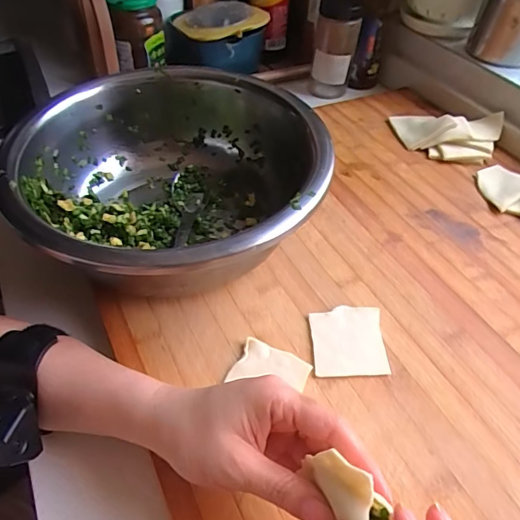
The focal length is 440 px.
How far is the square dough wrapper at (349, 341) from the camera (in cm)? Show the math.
Endpoints: (312, 343), (384, 343)
Actual size ≈ 5.6 cm
Apparent size = 384 − 312 = 72 px
Depth = focal length × actual size / apparent size = 440 × 5.6 / 72 = 34.2 cm
